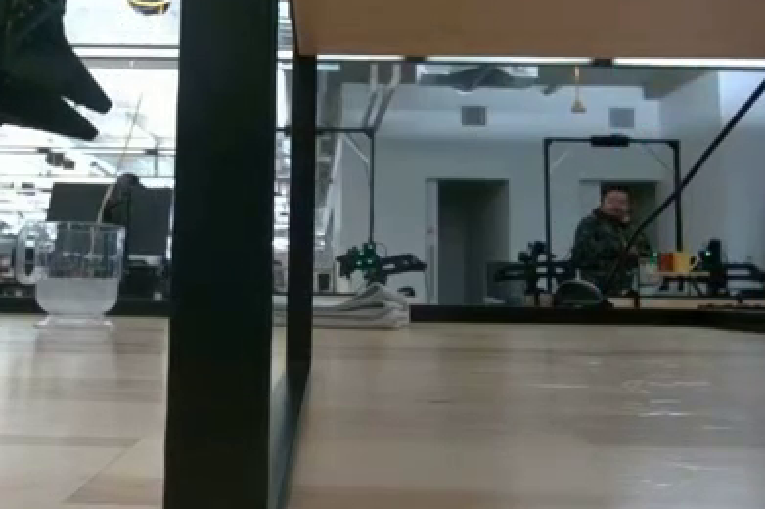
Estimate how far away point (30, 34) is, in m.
0.428
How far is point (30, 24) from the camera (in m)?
0.430
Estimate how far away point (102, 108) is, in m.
0.470
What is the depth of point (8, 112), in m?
0.482
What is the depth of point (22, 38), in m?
0.423
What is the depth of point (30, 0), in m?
0.436
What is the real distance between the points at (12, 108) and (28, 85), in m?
0.026
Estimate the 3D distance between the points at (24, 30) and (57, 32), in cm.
3.2
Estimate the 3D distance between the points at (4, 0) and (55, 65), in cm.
7.0
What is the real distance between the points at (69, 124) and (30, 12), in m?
0.092
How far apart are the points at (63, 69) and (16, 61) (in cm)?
3.3
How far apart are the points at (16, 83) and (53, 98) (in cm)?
3.0
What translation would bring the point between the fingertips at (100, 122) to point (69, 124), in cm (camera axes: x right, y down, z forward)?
-2.7, 0.0, 0.7
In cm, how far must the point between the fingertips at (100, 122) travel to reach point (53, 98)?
4.8
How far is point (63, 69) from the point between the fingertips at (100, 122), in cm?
5.0
